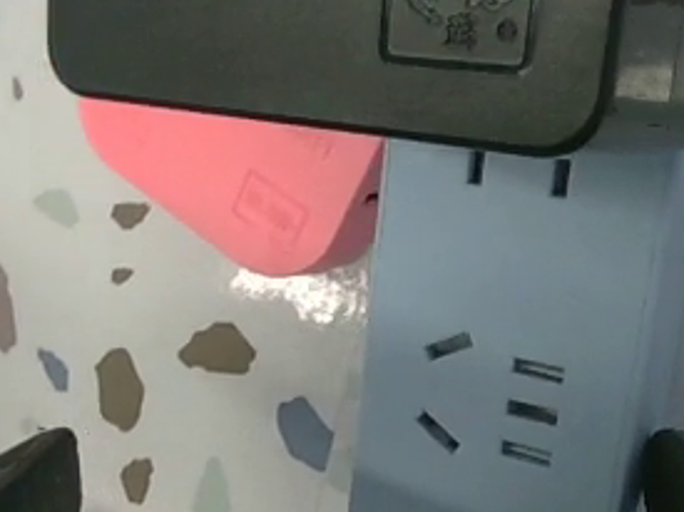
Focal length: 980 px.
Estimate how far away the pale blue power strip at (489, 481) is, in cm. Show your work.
True span ≈ 4.1 cm
Edges: (356, 457), (622, 505)
Span in the image = √((622 - 356)² + (505 - 457)²) = 270 px
Depth = focal length · true span / span in the image = 980 · 4.1 / 270 = 14.9 cm
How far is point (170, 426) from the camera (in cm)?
21.5
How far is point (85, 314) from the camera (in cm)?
22.2
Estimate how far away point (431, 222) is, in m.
0.136
